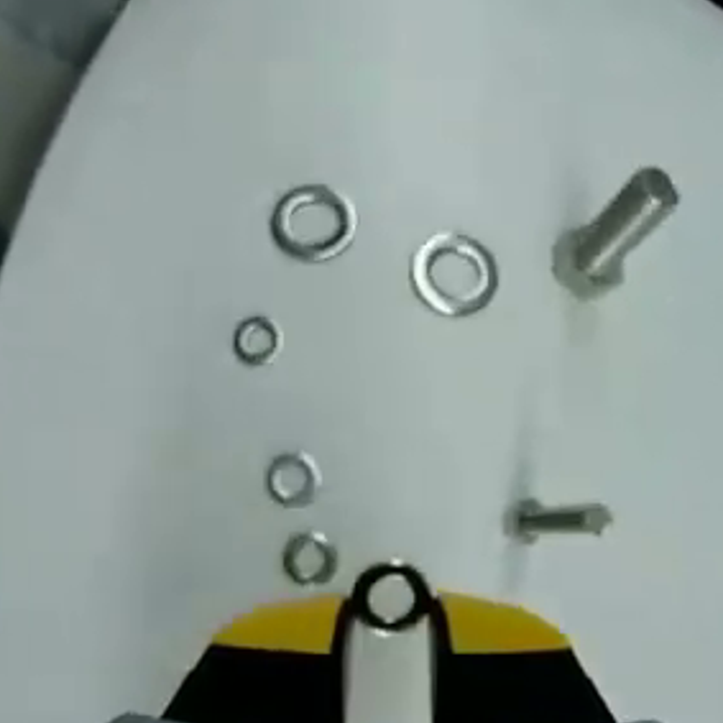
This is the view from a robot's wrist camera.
Prompt: With a gradient filter shading the lower part of the frame, which of the small bolt at (535, 519) or the small washer at (300, 246) receives heavier shading?
Response: the small bolt

Prompt: If I put my fingers on the right side of the small bolt at (535, 519), from the camera's view, are they between the small bolt at (535, 519) and the small washer at (300, 246)?
Response: no

Prompt: Is it false or true that the small bolt at (535, 519) lies on the side of the small washer at (300, 246) opposite the right?
Response: false

